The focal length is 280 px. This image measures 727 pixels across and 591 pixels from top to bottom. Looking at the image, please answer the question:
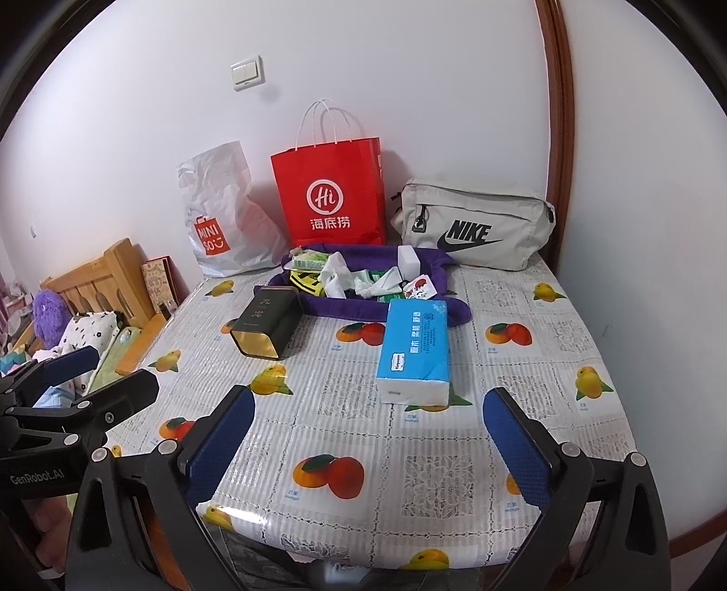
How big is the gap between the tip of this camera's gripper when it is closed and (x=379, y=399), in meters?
0.247

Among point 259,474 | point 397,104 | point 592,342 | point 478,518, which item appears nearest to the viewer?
point 478,518

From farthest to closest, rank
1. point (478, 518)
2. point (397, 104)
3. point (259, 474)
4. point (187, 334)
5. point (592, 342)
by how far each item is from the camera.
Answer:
1. point (397, 104)
2. point (187, 334)
3. point (592, 342)
4. point (259, 474)
5. point (478, 518)

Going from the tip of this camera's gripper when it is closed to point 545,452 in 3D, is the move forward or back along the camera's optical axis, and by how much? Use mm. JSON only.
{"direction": "back", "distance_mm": 64}

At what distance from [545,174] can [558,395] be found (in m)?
0.620

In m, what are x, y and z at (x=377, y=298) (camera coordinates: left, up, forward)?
(-0.016, 0.021, 0.523)

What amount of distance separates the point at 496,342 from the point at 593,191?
48.4cm

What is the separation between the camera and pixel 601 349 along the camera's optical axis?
0.507 metres

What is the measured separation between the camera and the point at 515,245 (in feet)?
1.762

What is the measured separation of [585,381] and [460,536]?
11.29 inches

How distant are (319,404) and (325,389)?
2.6 centimetres

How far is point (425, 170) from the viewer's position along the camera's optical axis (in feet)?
2.125

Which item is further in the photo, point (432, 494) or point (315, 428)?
point (315, 428)

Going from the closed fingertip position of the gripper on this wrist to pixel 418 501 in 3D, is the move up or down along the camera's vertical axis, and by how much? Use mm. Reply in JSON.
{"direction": "down", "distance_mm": 168}

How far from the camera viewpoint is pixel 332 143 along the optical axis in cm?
51.3

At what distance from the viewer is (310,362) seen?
42.5cm

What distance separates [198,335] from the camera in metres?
0.497

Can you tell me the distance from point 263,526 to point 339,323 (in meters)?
0.348

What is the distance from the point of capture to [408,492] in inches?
10.03

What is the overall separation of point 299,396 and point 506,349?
321 millimetres

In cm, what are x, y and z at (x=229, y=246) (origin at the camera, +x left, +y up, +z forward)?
(32.7, 14.7, 58.6)

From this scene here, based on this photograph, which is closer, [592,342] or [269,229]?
[592,342]

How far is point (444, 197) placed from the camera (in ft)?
1.839

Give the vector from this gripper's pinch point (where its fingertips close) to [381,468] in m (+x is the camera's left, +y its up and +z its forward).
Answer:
(-0.013, -0.145, 0.152)

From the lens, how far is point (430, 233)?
0.586 meters

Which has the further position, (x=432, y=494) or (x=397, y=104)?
(x=397, y=104)

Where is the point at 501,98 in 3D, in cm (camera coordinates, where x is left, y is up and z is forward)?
(-33.6, 53.4, 50.0)
